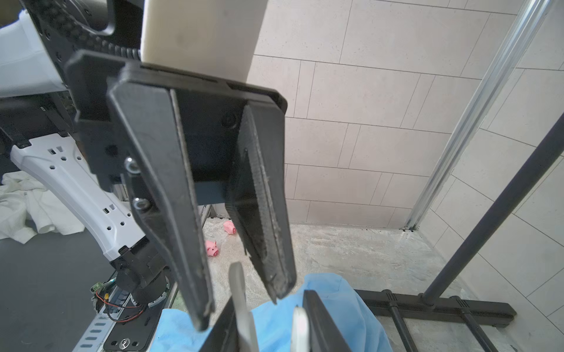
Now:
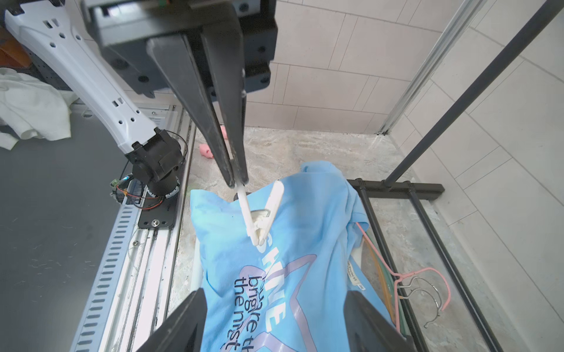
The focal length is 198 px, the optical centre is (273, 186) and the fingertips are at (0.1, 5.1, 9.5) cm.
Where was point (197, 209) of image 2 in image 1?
[159, 342]
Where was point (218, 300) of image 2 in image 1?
out of view
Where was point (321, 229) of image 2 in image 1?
out of view
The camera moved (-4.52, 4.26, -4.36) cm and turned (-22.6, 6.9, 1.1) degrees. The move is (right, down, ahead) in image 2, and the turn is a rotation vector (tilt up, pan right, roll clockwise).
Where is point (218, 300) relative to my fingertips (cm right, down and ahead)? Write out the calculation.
In image 1: out of view, so can't triangulate
Estimated depth: about 25.8 cm
Right of the camera: about -7.2 cm
Down from the camera: about 13.8 cm
Offset = (right, down, depth) - fingertips = (-7.2, 13.8, 25.8) - (0.1, 5.1, 9.5) = (-7.3, 8.7, 16.3) cm
Would the fingertips close on that exact spot? no
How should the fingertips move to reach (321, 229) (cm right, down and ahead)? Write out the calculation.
In image 1: out of view, so can't triangulate
Estimated depth: about 31.7 cm
Right of the camera: about 7.8 cm
Down from the camera: about 6.4 cm
Offset = (right, down, depth) - fingertips = (7.8, 6.4, 31.7) - (0.1, 5.1, 9.5) = (7.7, 1.3, 22.2) cm
Would the fingertips close on that exact spot? no
